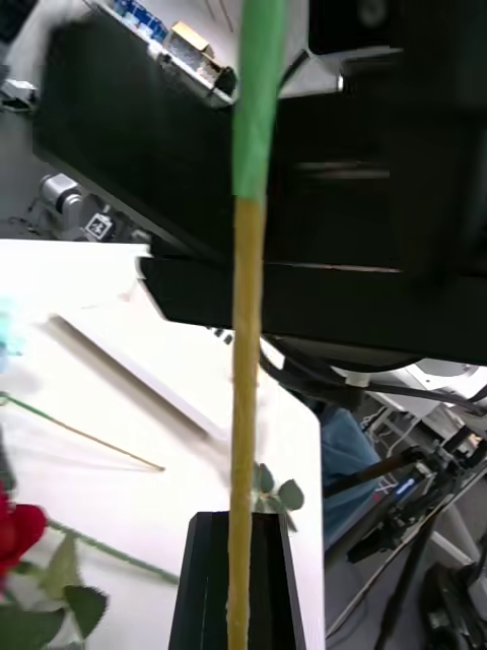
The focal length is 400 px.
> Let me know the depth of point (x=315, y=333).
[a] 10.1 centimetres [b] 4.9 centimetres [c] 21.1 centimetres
[a]
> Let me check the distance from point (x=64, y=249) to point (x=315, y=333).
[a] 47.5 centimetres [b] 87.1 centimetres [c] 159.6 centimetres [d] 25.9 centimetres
[b]
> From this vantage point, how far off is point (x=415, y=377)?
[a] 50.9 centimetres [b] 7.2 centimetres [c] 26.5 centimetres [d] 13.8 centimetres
[c]
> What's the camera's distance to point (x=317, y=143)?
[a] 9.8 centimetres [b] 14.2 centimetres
[a]
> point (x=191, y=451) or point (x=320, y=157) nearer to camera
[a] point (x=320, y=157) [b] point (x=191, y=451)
[a]
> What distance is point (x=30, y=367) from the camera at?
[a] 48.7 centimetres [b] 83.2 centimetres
[a]
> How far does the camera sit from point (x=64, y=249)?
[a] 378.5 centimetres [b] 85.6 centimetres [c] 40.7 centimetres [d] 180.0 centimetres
[b]
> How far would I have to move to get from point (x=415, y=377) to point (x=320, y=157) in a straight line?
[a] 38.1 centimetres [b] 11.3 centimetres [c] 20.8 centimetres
[c]
